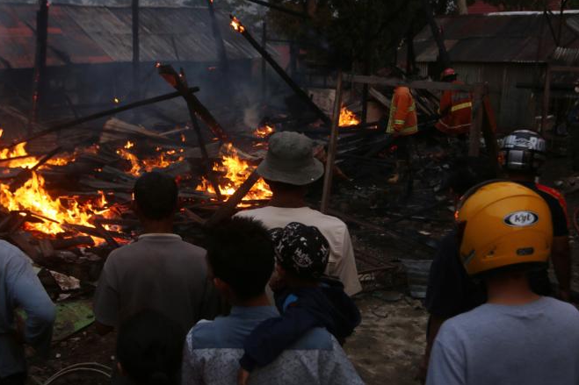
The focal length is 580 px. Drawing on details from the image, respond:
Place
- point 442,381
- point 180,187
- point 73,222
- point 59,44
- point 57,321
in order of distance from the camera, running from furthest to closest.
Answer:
point 59,44
point 180,187
point 73,222
point 57,321
point 442,381

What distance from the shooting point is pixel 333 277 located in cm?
275

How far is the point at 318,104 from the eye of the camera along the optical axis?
83.0 ft

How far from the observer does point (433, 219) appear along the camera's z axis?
1051cm

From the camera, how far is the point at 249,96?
24.9 metres

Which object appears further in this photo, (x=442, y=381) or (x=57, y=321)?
(x=57, y=321)

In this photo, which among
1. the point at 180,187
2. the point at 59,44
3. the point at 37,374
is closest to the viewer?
the point at 37,374

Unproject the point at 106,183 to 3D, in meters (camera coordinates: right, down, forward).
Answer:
(-3.41, -0.16, 10.64)

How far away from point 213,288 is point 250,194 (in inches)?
291

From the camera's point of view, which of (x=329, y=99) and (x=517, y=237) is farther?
(x=329, y=99)

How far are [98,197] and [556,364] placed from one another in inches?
364

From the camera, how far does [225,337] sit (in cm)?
223

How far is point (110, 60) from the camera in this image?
74.0ft

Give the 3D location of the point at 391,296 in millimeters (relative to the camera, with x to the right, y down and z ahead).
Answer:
(1276, 1312, 7277)

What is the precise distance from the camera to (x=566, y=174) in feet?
45.8

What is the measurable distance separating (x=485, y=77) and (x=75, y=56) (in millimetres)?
15344

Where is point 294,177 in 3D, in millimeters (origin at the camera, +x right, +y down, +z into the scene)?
(30, -86, 3318)

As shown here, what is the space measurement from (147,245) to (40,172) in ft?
27.4

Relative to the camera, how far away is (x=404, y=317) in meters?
6.72

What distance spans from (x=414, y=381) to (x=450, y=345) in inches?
143

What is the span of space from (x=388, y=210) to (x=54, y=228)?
605 cm

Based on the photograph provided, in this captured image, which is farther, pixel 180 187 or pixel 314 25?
pixel 314 25

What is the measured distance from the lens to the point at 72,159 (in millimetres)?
12421
